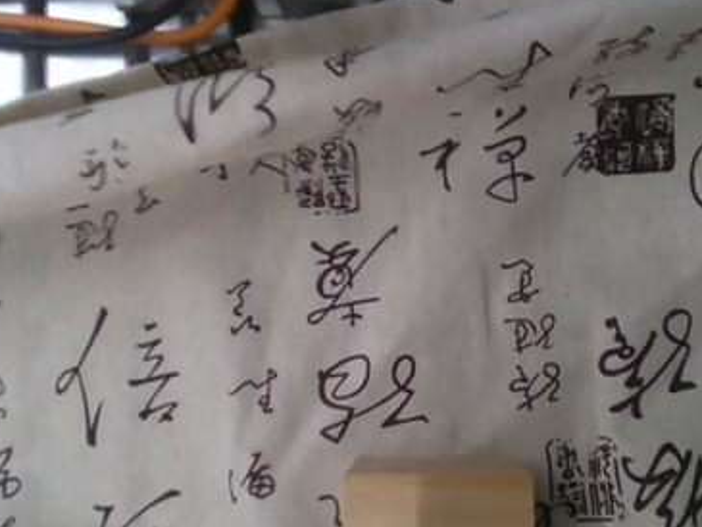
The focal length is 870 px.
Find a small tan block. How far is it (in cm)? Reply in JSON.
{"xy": [458, 499], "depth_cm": 27.2}
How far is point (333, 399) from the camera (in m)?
0.325
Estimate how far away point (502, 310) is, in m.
0.330
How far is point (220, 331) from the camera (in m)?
0.327
